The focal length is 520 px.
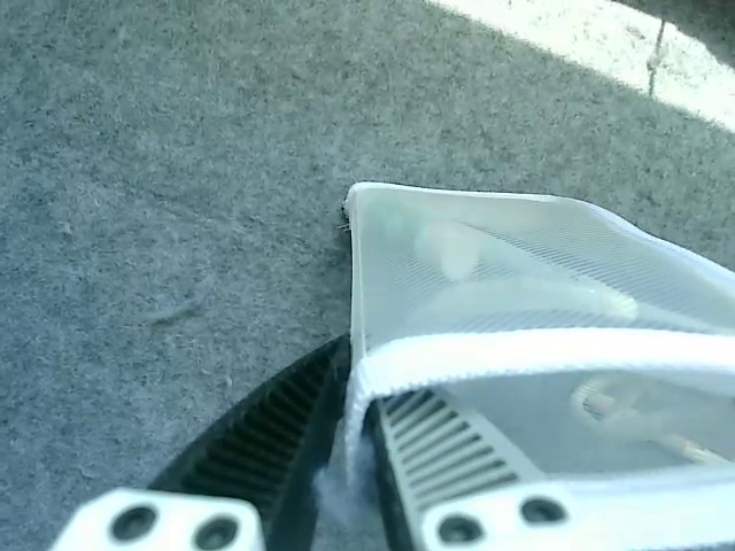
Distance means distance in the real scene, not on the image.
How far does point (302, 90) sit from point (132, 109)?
9.5 cm

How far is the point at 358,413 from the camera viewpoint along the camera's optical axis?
11.2 centimetres

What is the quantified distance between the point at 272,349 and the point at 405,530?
0.721 feet

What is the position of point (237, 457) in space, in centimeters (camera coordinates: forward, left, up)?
(9.3, 2.3, -3.3)

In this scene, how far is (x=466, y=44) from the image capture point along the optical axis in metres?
0.300

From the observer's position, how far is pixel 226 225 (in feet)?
0.950

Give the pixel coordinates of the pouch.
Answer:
(517,287)

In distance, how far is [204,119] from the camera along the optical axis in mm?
291

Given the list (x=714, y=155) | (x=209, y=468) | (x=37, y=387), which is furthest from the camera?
(x=714, y=155)

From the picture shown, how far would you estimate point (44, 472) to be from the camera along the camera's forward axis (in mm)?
281

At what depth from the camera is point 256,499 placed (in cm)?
8.2

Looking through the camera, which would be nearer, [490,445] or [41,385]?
[490,445]

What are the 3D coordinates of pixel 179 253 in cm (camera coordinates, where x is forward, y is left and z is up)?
(28.8, 10.4, 1.2)

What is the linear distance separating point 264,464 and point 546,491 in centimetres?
4.7

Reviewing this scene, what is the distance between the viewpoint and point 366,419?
11.2 cm

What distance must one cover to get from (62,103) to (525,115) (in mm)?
260

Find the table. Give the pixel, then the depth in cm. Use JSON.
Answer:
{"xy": [137, 173], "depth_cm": 28.8}

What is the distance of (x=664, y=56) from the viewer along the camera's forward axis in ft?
1.007

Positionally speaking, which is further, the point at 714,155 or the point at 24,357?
the point at 714,155
